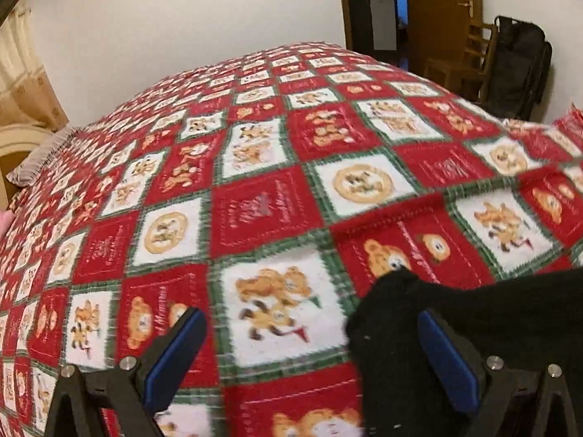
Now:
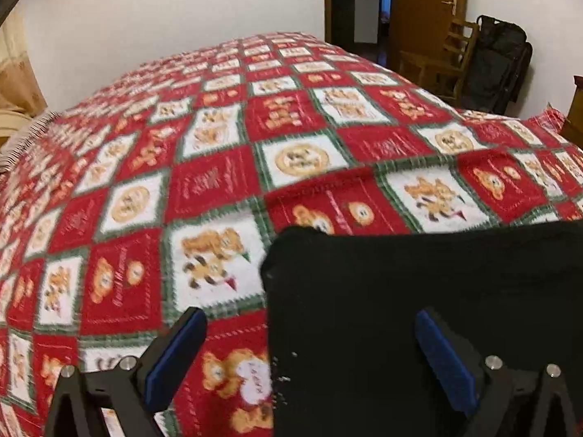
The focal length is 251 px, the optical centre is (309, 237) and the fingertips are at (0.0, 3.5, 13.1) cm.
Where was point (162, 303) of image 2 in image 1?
[217, 356]
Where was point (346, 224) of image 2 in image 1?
[423, 261]
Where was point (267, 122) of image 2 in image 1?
[314, 139]
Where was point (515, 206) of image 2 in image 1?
[573, 230]
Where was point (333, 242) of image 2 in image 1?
[440, 296]
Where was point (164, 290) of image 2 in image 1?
[218, 340]
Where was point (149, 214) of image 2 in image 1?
[190, 245]
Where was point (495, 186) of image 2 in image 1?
[553, 208]
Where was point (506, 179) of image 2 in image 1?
[562, 199]
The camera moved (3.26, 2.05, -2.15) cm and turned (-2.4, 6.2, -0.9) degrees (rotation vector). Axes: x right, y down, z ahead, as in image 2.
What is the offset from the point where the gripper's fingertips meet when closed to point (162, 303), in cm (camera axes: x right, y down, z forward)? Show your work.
In image 1: (217, 356)
Lens distortion: too large to triangulate
Depth by eye ~ 15.6 cm
Right of the camera ~ -10.7 cm
Down from the camera ~ 4.8 cm
From the fingertips = (right, down, depth) - fingertips = (-10.7, 4.8, 15.6) - (0.0, 3.5, 13.1) = (-10.7, 1.3, 2.5) cm
Between the fingers? no
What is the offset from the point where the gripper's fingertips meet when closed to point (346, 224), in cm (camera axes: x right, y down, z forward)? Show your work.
In image 1: (423, 261)
Lens distortion: too large to triangulate
Depth by eye ~ 19.0 cm
Right of the camera = (x - centre x) * depth / focal length = (346 - 309) * 19.0 / 251 = 2.8 cm
Down from the camera = (y - centre y) * depth / focal length = (224 - 237) * 19.0 / 251 = -1.0 cm
From the fingertips = (right, down, depth) - fingertips = (2.8, -1.0, 19.0) - (0.0, 3.5, 13.1) = (2.8, -4.5, 5.9) cm
Between the fingers? no
